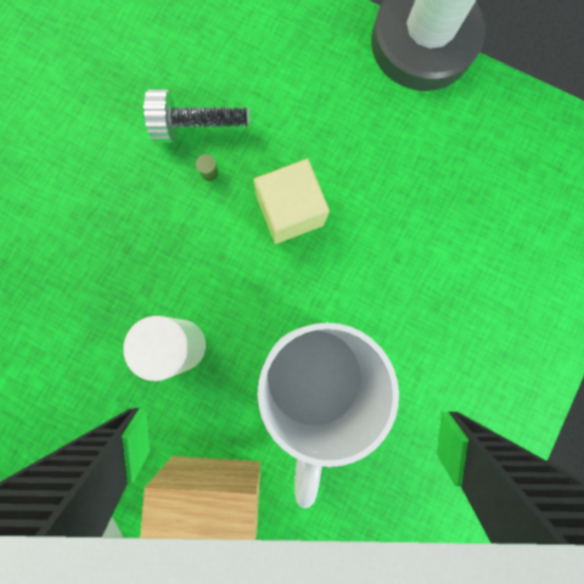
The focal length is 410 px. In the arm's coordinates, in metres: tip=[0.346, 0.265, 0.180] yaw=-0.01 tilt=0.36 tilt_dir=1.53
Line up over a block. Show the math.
Block: pixel (202, 500)
Going straight down, the gripper lands at: (284, 378)
Error right in the picture ≈ -0.050 m
Error up in the picture ≈ -0.068 m
Picture right, in the arm's axes = (cos(yaw), sin(yaw)) = (cos(-0.01), sin(-0.01)) = (1.000, -0.010)
Picture up, in the arm's axes = (-sin(yaw), cos(yaw)) = (0.010, 1.000)
Move = error right × picture right + error up × picture up = -0.050 × (1.000, -0.010) + (-0.068) × (0.010, 1.000) = (-0.051, -0.068) m
Goal = tip + move = (0.346, 0.265) + (-0.051, -0.068) = (0.295, 0.197) m
Length of the move = √((-0.051)² + (-0.068)²) = 0.085 m
Lined up already (within 0.02 m)? 0.085 ≥ 0.02, so no
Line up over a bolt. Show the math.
Bolt: pixel (172, 117)
Going straight down, the gripper lands at: (284, 378)
Error right in the picture ≈ -0.089 m
Error up in the picture ≈ 0.203 m
Picture right, in the arm's axes = (cos(yaw), sin(yaw)) = (cos(-0.01), sin(-0.01)) = (1.000, -0.010)
Picture up, in the arm's axes = (-sin(yaw), cos(yaw)) = (0.010, 1.000)
Move = error right × picture right + error up × picture up = -0.089 × (1.000, -0.010) + 0.203 × (0.010, 1.000) = (-0.087, 0.204) m
Goal = tip + move = (0.346, 0.265) + (-0.087, 0.204) = (0.259, 0.469) m
Length of the move = √((-0.087)² + 0.204²) = 0.222 m
Lined up already (within 0.02 m)? 0.222 ≥ 0.02, so no
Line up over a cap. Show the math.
Cap: pixel (207, 167)
Going straight down, the gripper lands at: (284, 378)
Error right in the picture ≈ -0.062 m
Error up in the picture ≈ 0.165 m
Picture right, in the arm's axes = (cos(yaw), sin(yaw)) = (cos(-0.01), sin(-0.01)) = (1.000, -0.010)
Picture up, in the arm's axes = (-sin(yaw), cos(yaw)) = (0.010, 1.000)
Move = error right × picture right + error up × picture up = -0.062 × (1.000, -0.010) + 0.165 × (0.010, 1.000) = (-0.060, 0.166) m
Goal = tip + move = (0.346, 0.265) + (-0.060, 0.166) = (0.286, 0.431) m
Length of the move = √((-0.060)² + 0.166²) = 0.177 m
Lined up already (within 0.02 m)? 0.177 ≥ 0.02, so no
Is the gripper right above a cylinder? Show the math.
Cylinder: pixel (163, 347)
Going straight down, the gripper lands at: (284, 378)
Error right in the picture ≈ -0.077 m
Error up in the picture ≈ 0.026 m
Picture right, in the arm's axes = (cos(yaw), sin(yaw)) = (cos(-0.01), sin(-0.01)) = (1.000, -0.010)
Picture up, in the arm's axes = (-sin(yaw), cos(yaw)) = (0.010, 1.000)
Move = error right × picture right + error up × picture up = -0.077 × (1.000, -0.010) + 0.026 × (0.010, 1.000) = (-0.077, 0.027) m
Goal = tip + move = (0.346, 0.265) + (-0.077, 0.027) = (0.269, 0.292) m
Length of the move = √((-0.077)² + 0.027²) = 0.082 m
Lined up (within 0.02 m)? 0.082 ≥ 0.02, so no
